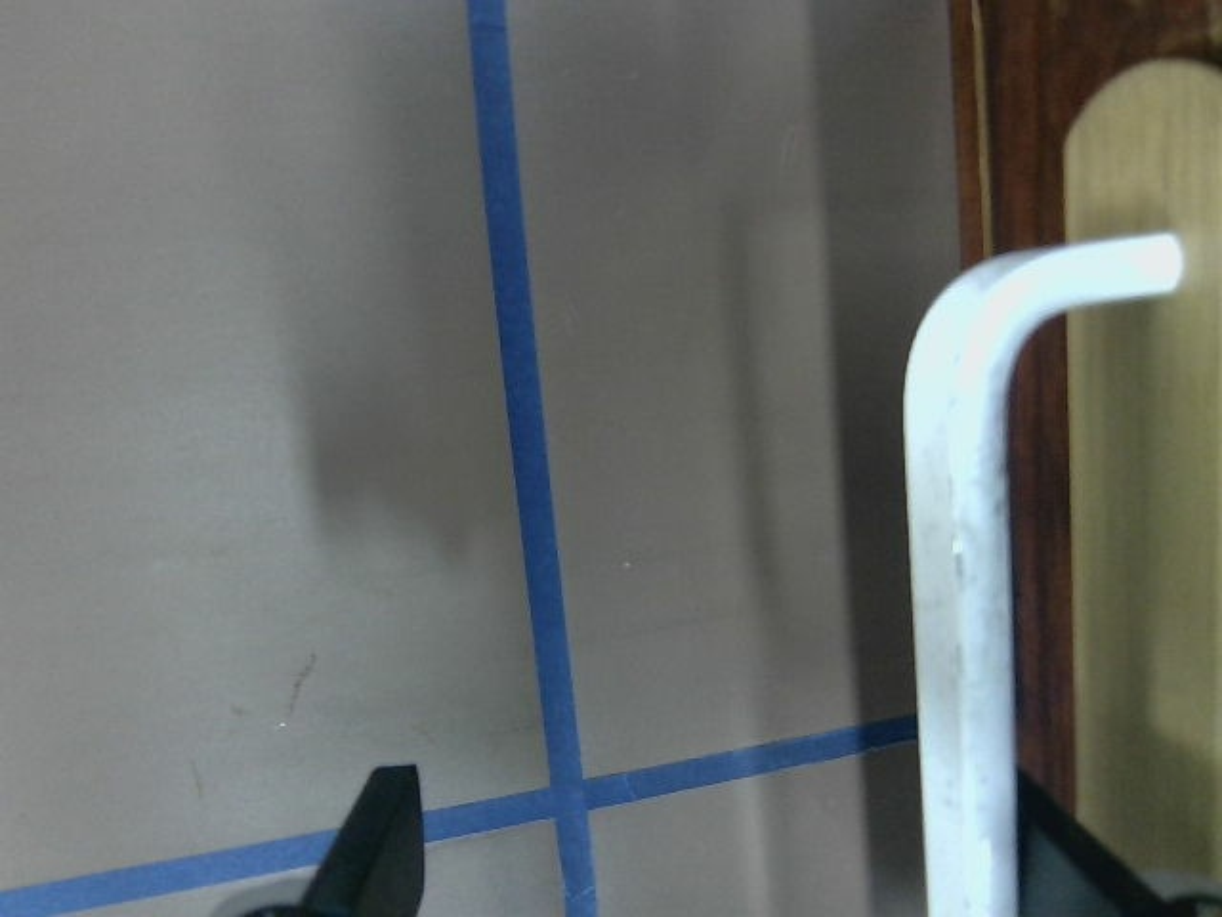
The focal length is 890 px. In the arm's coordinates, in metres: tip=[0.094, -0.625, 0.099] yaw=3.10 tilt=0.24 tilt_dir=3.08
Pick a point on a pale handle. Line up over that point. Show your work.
Pale handle: pixel (955, 572)
Going straight down, the gripper lands at: (577, 620)
Error right in the image: about 0.033 m
Error up in the image: about 0.043 m
Image right, in the arm's axes = (cos(yaw), sin(yaw)) = (cos(3.10), sin(3.10)) = (-0.999, 0.042)
Image up, in the arm's axes = (-sin(yaw), cos(yaw)) = (-0.042, -0.999)
Move = error right * image right + error up * image up = 0.033 * (-0.999, 0.042) + 0.043 * (-0.042, -0.999) = (-0.035, -0.042) m
Target = tip + move = (0.094, -0.625) + (-0.035, -0.042) = (0.059, -0.667) m
Length of the move = sqrt((-0.035)^2 + (-0.042)^2) = 0.055 m
Lined up before moving (within 0.02 m)? 0.055 >= 0.02, so no
